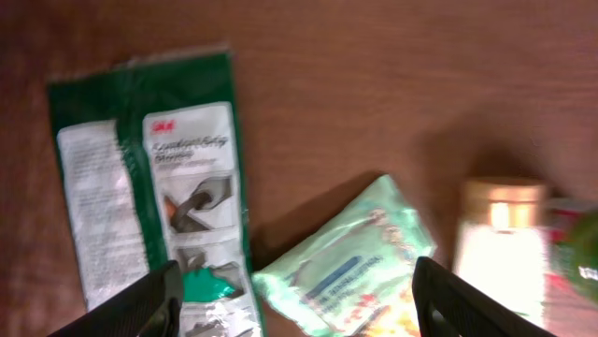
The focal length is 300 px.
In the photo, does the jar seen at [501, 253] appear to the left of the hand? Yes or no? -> No.
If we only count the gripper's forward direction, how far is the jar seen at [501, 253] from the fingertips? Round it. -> 3 inches.
